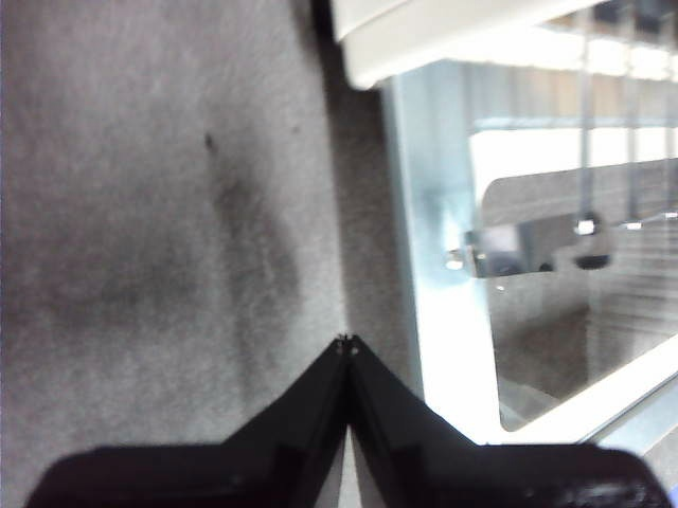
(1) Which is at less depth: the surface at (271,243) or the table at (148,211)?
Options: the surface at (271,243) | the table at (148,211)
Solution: the table at (148,211)
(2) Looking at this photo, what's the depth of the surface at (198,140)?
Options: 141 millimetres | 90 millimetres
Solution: 141 millimetres
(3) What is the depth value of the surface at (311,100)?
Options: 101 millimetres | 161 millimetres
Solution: 161 millimetres
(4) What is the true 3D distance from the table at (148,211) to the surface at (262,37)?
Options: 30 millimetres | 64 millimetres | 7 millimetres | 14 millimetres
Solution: 64 millimetres
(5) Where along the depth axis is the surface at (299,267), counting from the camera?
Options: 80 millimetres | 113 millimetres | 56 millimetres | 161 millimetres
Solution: 161 millimetres
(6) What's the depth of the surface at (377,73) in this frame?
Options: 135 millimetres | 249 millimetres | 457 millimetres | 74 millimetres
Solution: 135 millimetres
